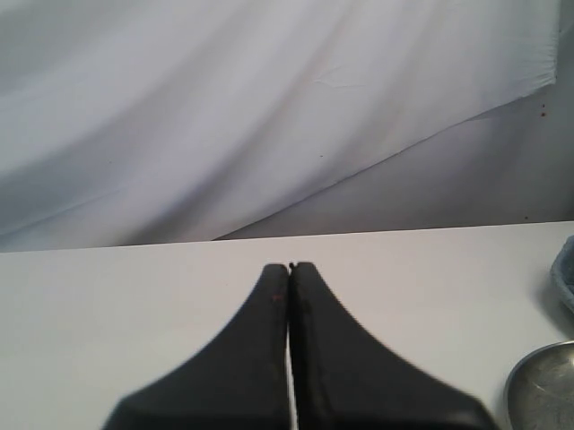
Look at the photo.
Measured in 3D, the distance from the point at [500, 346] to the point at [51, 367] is 38.4 centimeters.
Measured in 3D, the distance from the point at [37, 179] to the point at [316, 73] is 43.5 centimeters.
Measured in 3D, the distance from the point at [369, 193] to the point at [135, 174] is 38.7 centimeters.
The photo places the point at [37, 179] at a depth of 64.7 centimeters.
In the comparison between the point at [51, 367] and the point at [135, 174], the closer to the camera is the point at [51, 367].
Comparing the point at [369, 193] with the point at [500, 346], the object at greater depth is the point at [369, 193].
